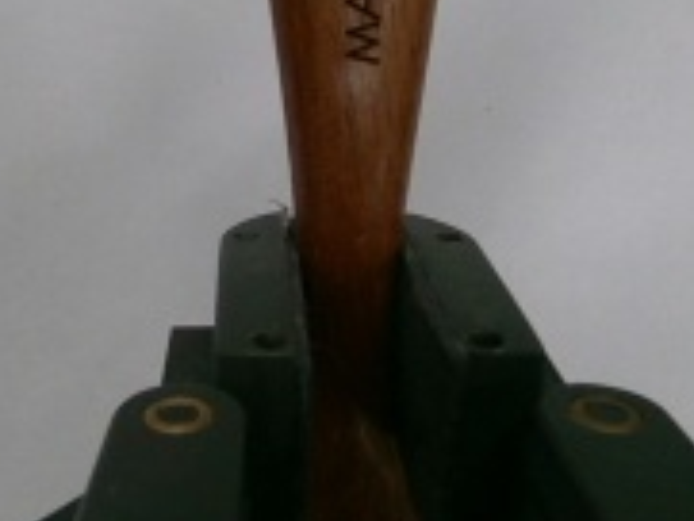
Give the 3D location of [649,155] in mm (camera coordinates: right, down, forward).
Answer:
(65, -23, 189)

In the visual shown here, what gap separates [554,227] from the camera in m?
0.188

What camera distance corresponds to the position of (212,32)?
0.598ft

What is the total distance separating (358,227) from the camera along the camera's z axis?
93 millimetres

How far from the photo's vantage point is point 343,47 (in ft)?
0.281

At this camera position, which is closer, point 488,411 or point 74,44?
point 488,411

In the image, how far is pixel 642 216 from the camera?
0.618 feet

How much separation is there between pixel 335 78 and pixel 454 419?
0.036 m

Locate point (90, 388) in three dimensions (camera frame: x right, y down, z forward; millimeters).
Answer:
(-53, 27, 168)

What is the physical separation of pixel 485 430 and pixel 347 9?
0.143 feet

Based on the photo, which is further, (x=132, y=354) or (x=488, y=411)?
(x=132, y=354)

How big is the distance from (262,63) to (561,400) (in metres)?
0.126

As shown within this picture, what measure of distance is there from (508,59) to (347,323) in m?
0.113

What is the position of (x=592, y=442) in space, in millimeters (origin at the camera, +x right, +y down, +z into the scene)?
(20, 15, 72)

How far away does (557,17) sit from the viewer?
0.191 metres

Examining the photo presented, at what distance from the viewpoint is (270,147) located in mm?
181

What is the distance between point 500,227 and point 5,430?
0.371 ft

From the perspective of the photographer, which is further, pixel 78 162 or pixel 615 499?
pixel 78 162

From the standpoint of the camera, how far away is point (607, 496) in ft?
0.216

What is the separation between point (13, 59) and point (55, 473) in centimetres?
8.8

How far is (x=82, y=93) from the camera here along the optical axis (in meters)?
0.174
